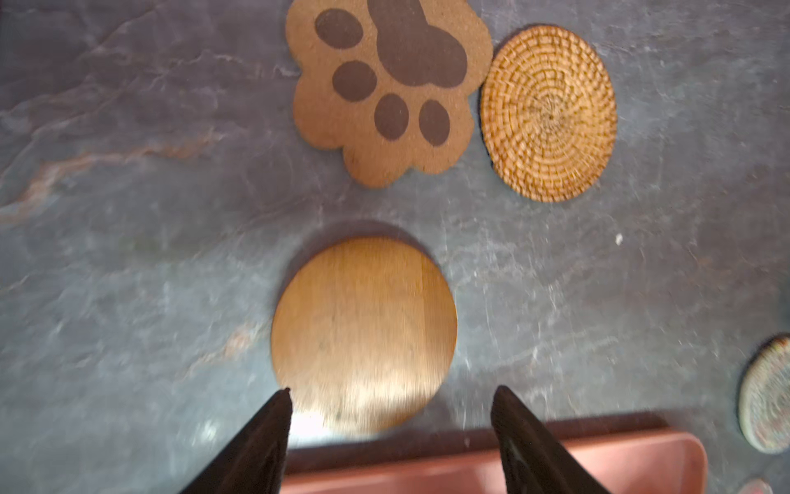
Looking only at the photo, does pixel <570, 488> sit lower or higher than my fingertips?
lower

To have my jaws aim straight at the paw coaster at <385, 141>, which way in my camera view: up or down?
up

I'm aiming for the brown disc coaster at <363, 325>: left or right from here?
left

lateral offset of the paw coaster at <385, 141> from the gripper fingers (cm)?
0.2cm left

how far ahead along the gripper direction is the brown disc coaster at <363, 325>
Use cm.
6.5cm

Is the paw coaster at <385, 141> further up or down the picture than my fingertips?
up

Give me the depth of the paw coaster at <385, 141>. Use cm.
16.1cm

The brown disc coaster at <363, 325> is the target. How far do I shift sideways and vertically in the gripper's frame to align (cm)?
1.5cm left; 2.5cm down

